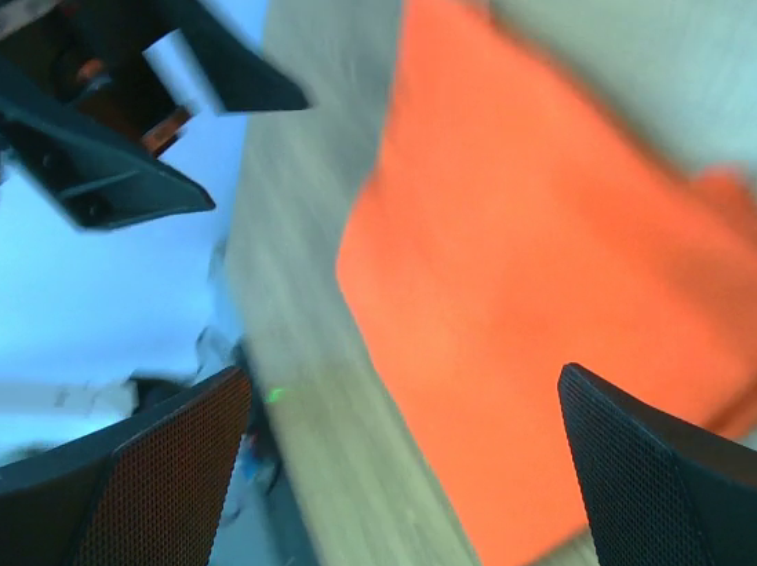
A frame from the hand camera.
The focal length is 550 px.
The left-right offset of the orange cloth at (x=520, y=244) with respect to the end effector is 5 centimeters to the right.
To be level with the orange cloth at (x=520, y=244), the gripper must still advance 11 centimeters.
